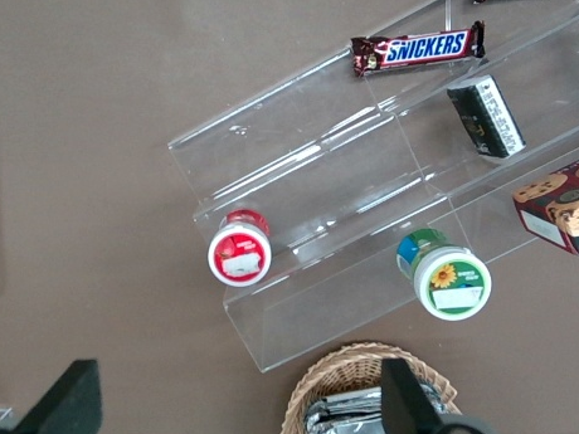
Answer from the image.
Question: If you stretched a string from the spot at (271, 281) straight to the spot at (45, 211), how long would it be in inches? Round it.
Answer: 11

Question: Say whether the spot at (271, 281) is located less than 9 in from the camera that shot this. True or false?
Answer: false

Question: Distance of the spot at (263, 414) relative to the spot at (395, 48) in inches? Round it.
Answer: 18

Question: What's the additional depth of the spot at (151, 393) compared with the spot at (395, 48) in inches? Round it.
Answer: 5

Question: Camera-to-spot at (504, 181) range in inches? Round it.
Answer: 21

